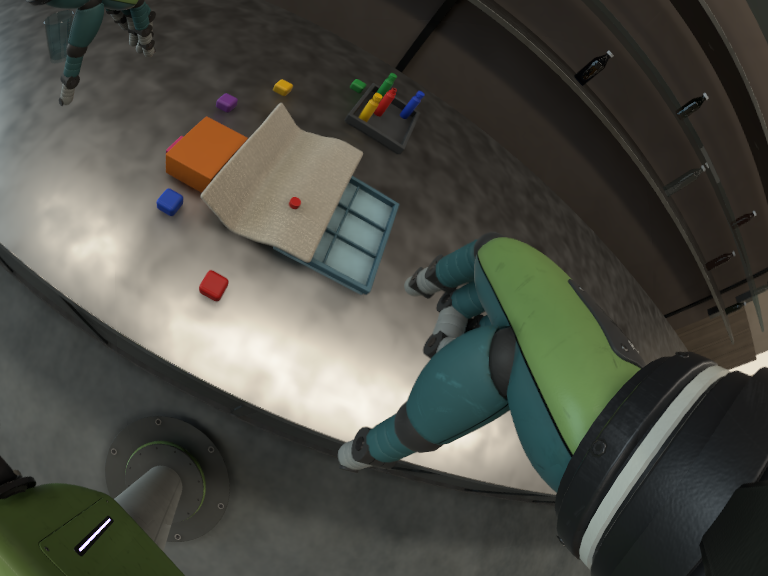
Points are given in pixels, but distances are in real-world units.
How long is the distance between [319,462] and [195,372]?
1.236 metres

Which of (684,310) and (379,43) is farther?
(684,310)

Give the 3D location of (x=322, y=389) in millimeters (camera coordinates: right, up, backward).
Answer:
(-86, -142, -460)

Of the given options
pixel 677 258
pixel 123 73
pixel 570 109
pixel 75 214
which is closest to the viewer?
pixel 75 214

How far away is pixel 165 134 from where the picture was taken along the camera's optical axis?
472 millimetres

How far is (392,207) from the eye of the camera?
64.1cm

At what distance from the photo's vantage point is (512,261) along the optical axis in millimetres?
112

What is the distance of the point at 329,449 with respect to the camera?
1338 millimetres

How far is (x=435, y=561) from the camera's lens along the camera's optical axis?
143.6 cm

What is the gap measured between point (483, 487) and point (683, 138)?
2.374m

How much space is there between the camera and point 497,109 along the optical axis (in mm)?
1838

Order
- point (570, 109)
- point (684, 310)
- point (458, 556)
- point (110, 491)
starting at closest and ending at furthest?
point (110, 491) → point (458, 556) → point (570, 109) → point (684, 310)

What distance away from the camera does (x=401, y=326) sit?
567 millimetres

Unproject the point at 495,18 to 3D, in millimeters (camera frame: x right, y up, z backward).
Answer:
(437, 1056, -1003)

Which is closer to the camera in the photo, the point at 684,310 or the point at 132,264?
the point at 132,264

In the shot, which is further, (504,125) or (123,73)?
(504,125)

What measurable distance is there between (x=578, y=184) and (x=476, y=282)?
247.0cm

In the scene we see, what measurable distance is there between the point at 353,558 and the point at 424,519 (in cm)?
44.0

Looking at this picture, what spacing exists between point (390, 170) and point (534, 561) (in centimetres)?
261.4

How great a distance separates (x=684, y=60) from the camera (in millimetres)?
1080

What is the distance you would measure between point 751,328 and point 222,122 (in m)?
6.379

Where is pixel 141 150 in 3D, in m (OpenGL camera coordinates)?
(-0.404, 0.229, -0.440)

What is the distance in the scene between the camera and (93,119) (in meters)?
0.403
